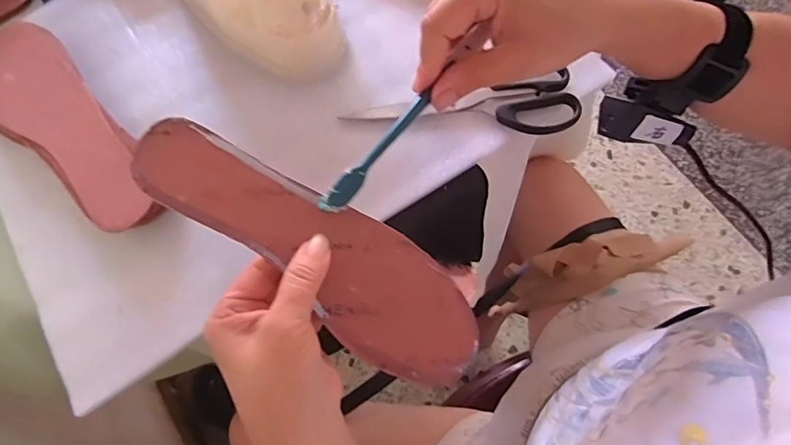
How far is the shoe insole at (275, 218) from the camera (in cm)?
29.2
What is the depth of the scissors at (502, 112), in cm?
42.0
